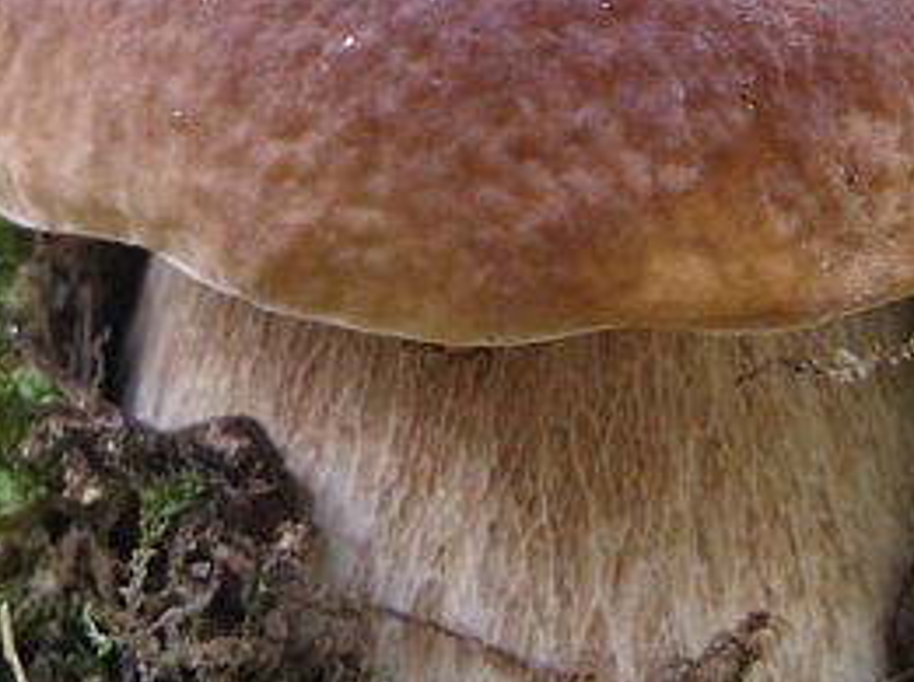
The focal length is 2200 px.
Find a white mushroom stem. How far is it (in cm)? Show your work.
Pixel: (590, 512)
Edge pixels: (134, 407), (905, 575)
Size in the image = sqrt((905 - 134)^2 + (575 - 407)^2) = 789 px
Real size ≈ 6.1 cm
Depth = focal length * real size / size in the image = 2200 * 6.1 / 789 = 17.0 cm
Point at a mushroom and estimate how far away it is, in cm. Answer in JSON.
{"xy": [534, 75], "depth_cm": 14.2}
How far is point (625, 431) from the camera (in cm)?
17.1
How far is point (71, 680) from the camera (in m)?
0.177
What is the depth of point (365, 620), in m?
0.171
